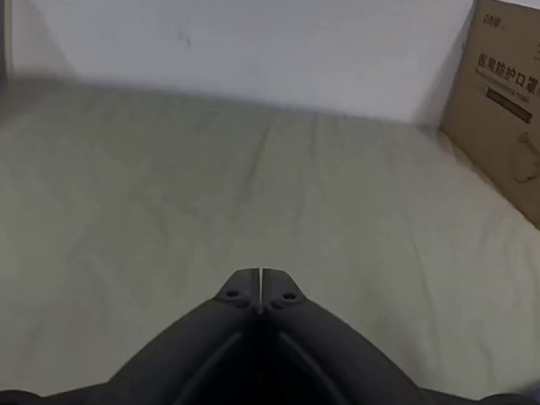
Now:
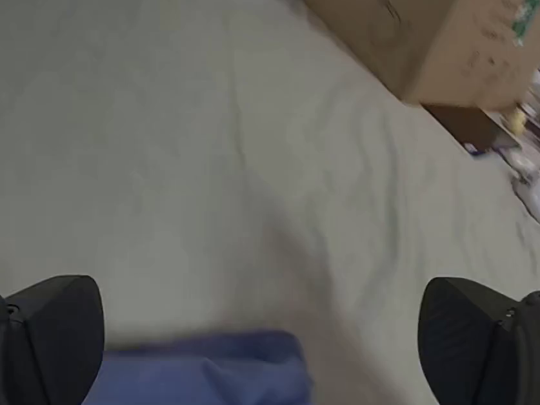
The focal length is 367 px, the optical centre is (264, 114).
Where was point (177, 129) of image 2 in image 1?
[375, 265]
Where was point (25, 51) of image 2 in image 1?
[233, 185]
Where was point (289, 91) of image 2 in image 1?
[452, 228]
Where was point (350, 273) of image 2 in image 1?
[509, 378]
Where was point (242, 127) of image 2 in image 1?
[423, 263]
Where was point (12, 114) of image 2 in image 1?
[238, 245]
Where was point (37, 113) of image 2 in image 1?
[260, 246]
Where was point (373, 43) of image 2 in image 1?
[514, 177]
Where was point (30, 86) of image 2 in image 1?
[247, 219]
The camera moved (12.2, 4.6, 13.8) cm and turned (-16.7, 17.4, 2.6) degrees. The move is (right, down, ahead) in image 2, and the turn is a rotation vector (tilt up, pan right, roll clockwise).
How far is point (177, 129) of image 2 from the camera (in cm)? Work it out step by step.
Match in image 1: (375, 265)
Lens distortion: too large to triangulate
Depth by eye: about 47.6 cm
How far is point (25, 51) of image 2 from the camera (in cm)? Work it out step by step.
Match in image 1: (233, 185)
Lens distortion: too large to triangulate
Depth by eye: about 50.3 cm
